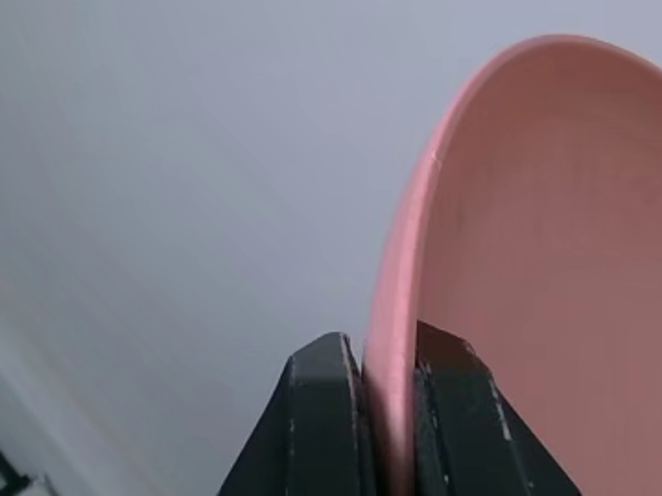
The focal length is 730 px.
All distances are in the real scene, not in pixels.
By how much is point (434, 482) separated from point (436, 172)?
0.046 meters

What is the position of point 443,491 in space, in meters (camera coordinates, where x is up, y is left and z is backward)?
(-0.022, -0.010, -0.063)

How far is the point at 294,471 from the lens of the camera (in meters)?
0.065

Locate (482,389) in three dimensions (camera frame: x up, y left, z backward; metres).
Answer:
(-0.014, -0.015, -0.073)

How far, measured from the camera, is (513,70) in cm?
13.4

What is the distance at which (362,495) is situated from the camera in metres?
0.063

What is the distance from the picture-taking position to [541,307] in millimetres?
148

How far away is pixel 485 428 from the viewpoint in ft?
0.225

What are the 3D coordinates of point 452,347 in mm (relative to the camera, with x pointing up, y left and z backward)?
(-11, -13, -80)

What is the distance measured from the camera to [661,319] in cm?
17.7

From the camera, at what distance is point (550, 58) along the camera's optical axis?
0.145 meters

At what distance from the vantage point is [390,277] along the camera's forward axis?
0.087 meters

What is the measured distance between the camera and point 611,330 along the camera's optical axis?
0.537 feet
